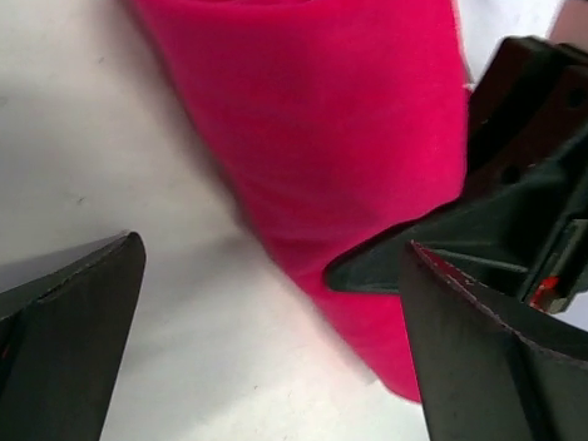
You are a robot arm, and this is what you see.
<question>Can you measure the spot at (18, 409) to the spot at (411, 437)?
(1) 356 mm
(2) 50 mm
(3) 185 mm
(4) 97 mm</question>
<answer>(1) 356 mm</answer>
<question>how far apart the spot at (583, 172) and the spot at (577, 3)
(1) 32 mm
(2) 69 mm
(3) 7 mm
(4) 15 mm</question>
<answer>(2) 69 mm</answer>
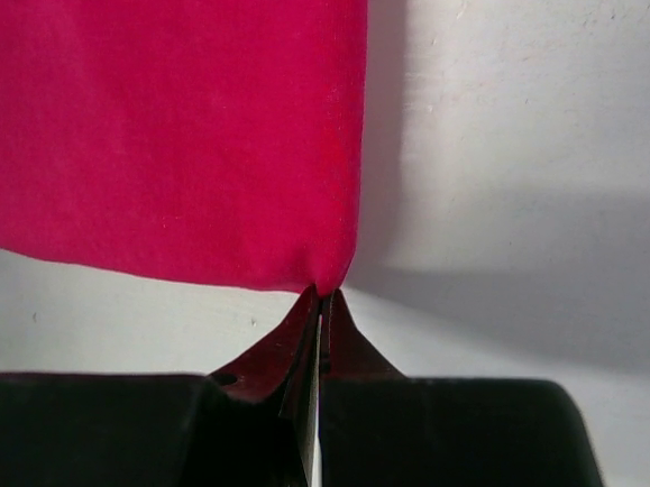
<question>Can you measure the spot at (52, 186) to the spot at (331, 104)?
(1) 129 mm
(2) 20 mm
(3) 37 mm
(4) 69 mm</question>
<answer>(1) 129 mm</answer>
<question>how far apart the spot at (188, 83) and the spot at (385, 396)
(1) 138 mm
(2) 68 mm</question>
<answer>(1) 138 mm</answer>
